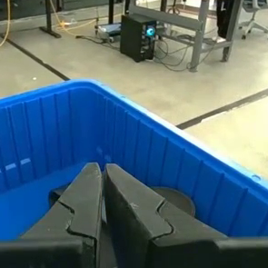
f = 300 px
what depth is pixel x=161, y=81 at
10.7 feet
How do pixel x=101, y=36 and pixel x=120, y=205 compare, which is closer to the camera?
pixel x=120, y=205
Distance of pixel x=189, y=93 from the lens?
10.1 feet
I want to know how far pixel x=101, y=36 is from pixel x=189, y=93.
6.8 feet
